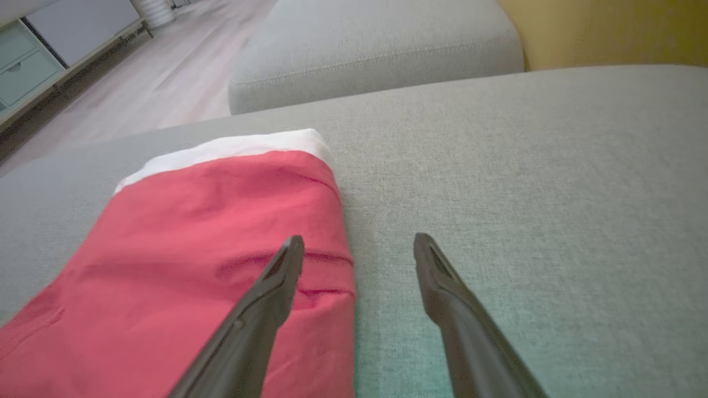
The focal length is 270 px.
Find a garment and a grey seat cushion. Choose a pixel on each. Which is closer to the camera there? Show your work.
Garment: at (104, 339), depth: about 11.4 cm
Grey seat cushion: at (333, 48), depth: about 47.6 cm
Compare the depths: 11.4 < 47.6
Answer: garment
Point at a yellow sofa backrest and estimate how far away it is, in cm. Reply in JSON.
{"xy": [576, 32], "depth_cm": 37.0}
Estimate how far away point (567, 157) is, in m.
0.19
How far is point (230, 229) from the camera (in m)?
0.13
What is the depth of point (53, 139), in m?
1.44
